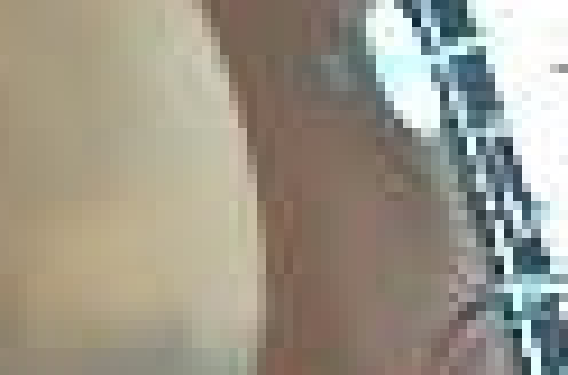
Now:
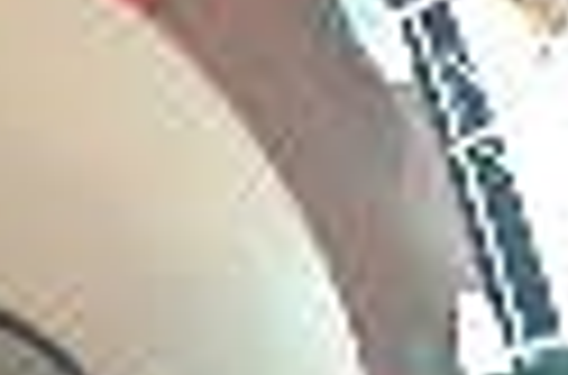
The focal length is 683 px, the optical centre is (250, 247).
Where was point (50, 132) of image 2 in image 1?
out of view
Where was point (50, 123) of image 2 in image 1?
out of view
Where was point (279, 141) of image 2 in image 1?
out of view
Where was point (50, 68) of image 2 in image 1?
out of view
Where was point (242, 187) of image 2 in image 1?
out of view
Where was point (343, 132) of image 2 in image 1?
out of view
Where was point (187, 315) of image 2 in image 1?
out of view
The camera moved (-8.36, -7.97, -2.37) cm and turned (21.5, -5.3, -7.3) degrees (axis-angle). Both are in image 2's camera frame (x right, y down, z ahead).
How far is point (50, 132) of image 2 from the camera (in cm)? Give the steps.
In image 1: out of view, so can't triangulate
Depth ≈ 54.1 cm
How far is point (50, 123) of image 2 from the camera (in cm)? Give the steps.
In image 1: out of view, so can't triangulate
Depth ≈ 54.5 cm
